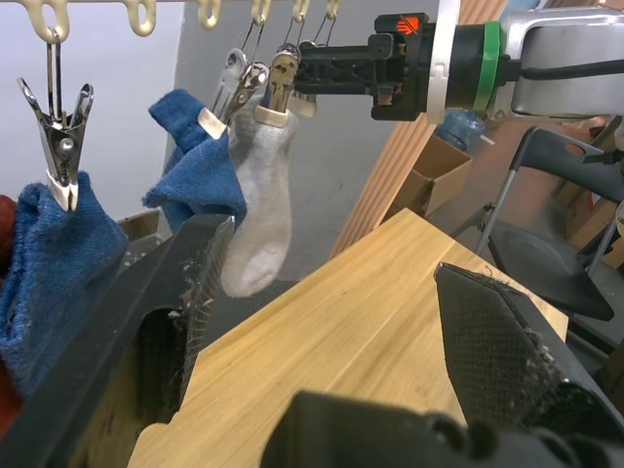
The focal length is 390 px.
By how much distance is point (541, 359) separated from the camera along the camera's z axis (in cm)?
6.4

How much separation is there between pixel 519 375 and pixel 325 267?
18.02 inches

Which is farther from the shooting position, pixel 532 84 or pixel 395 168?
pixel 395 168

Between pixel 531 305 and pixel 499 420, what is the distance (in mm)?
23

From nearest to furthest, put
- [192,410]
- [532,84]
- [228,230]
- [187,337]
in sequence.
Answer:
1. [187,337]
2. [228,230]
3. [532,84]
4. [192,410]

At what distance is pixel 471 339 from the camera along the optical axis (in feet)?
0.274

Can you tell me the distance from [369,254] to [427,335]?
0.488ft

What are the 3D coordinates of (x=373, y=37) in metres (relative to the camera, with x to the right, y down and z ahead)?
(0.033, -0.108, 0.209)

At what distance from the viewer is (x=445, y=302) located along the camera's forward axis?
100mm

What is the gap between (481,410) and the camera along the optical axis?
0.077 metres

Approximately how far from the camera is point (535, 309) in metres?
0.076

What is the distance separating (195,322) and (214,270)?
0.049 feet

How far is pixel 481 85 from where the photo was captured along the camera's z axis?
207 millimetres

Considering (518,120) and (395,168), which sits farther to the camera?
(395,168)

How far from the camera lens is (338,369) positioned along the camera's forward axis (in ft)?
1.313

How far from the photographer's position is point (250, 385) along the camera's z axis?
36.4 centimetres

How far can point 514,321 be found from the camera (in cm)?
7.1

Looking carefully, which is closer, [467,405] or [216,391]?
[467,405]

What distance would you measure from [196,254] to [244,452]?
30.1 cm

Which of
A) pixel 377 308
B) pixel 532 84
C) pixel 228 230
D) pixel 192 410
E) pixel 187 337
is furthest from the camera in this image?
pixel 377 308

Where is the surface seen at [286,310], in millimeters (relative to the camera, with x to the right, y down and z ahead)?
(-32, 89, 451)

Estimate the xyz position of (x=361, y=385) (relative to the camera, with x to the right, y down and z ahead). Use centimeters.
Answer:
(4.9, 15.3, 38.9)

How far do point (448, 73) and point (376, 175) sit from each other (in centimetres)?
30.7
